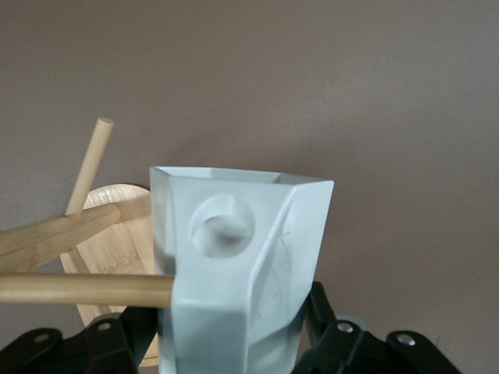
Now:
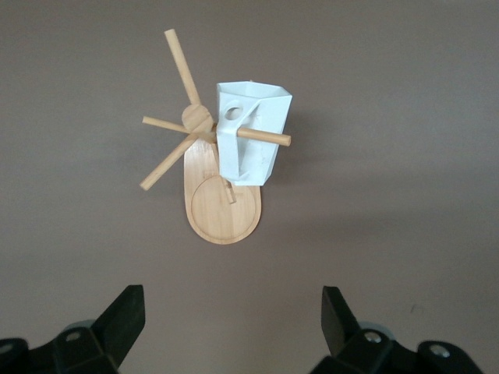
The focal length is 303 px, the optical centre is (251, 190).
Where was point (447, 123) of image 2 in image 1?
[411, 100]
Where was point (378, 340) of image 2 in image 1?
on the gripper
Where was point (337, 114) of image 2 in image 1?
[272, 124]
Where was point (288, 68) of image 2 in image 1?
[184, 78]
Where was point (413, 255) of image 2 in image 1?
[419, 278]
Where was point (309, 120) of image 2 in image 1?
[236, 143]
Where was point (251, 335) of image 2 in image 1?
out of view
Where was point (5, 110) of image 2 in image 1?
out of view
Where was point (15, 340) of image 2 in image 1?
on the gripper
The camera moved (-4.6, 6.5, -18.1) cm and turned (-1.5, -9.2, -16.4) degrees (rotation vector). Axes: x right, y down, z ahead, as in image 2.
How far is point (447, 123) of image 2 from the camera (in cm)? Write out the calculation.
In image 1: (411, 100)
Lens distortion: small
Corrected for the turn = (411, 100) rotated by (1.5, 9.2, 16.4) degrees = (504, 143)
Parallax in x = 504 - 447 = 57 px
Pixels from centre = 504 - 251 = 253 px
Depth = (focal length · move right - pixels from centre · move ahead) / parallax = (303 · (-4.6) - 253 · (-18.1)) / 57 = (-1393.8 - (-4579.3)) / 57 = 3185.5 / 57 = 55.9 cm
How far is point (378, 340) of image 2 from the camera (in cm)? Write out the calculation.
In image 1: it moves with the camera, so can't triangulate
Depth by eye ≈ 10.3 cm
